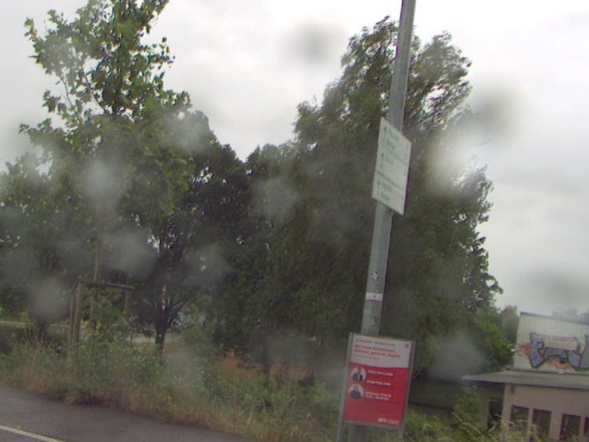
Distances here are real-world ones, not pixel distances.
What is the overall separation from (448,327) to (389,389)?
42634 millimetres

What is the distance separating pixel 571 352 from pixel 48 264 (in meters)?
33.8

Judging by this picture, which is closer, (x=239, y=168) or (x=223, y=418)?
(x=223, y=418)

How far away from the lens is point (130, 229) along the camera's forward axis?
37006mm

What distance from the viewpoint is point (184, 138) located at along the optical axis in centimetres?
1055

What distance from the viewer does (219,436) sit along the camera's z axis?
8316 mm

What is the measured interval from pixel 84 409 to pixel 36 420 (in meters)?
1.01

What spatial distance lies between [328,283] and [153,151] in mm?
23683

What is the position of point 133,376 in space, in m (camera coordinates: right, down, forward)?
(-1.95, 1.82, 9.33)

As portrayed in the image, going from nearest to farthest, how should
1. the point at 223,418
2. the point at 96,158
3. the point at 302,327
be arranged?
the point at 223,418
the point at 96,158
the point at 302,327

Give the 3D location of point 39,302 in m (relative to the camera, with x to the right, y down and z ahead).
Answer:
(-15.08, 4.58, 44.62)

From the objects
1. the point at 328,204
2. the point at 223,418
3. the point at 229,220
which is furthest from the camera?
the point at 229,220

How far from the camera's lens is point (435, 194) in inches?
1473

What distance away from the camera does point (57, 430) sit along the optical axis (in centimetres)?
737

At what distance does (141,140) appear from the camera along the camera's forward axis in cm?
1049

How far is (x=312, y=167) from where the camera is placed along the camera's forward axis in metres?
33.7

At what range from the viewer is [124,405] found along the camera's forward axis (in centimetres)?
915

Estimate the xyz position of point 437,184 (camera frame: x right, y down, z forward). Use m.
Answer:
(6.15, -1.51, 37.05)

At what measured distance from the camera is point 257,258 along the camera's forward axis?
3867cm

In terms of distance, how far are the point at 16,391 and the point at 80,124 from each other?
367 cm

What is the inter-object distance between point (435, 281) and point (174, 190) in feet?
84.9

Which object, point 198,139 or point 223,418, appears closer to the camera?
point 223,418

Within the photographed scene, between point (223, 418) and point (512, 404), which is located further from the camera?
point (512, 404)
